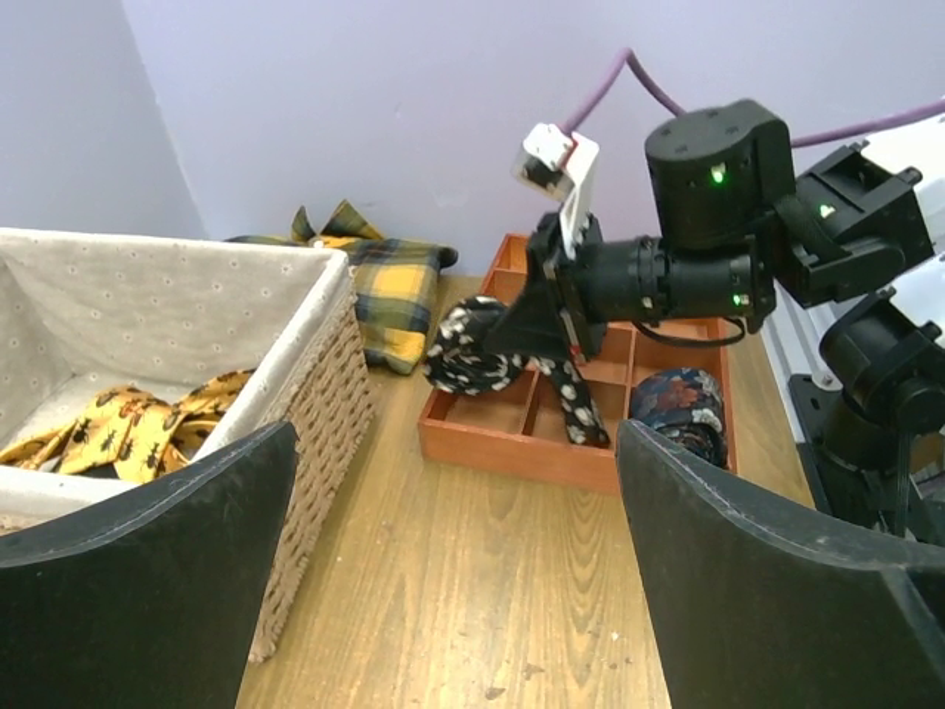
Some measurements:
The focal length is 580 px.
The left/right gap between the gripper fingers and the wicker basket at 318,399 measures 11.4cm to the left.
Along the gripper's pointing direction, the wicker basket at 318,399 lies ahead of the fingertips by 18.0cm.
